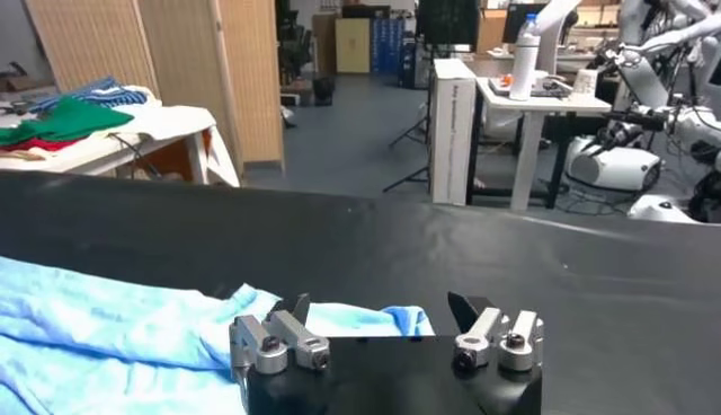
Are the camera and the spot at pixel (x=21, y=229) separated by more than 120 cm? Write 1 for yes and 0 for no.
0
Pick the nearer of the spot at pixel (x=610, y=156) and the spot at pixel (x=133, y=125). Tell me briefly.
Closer: the spot at pixel (x=133, y=125)
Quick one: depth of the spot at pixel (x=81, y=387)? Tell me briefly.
Estimated at 28.1 cm.
